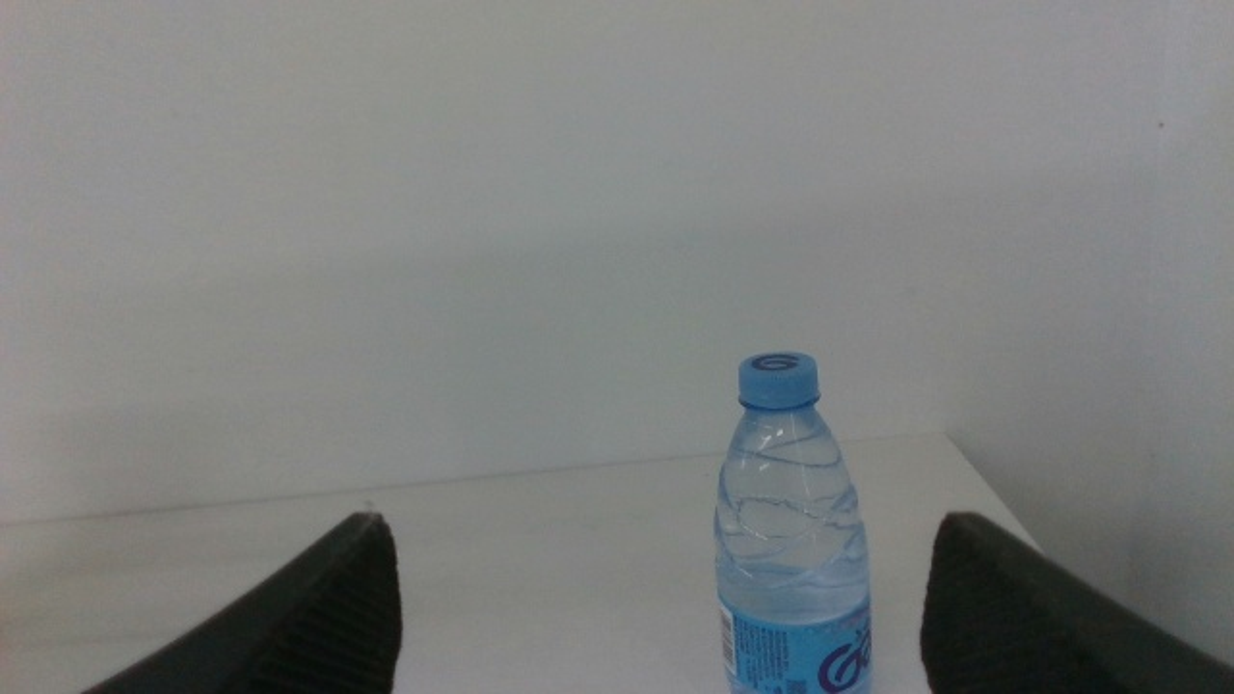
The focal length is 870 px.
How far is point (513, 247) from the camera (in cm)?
61.7
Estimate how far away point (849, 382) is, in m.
0.648
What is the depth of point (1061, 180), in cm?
59.5
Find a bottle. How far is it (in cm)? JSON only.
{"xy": [791, 531], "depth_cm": 35.0}
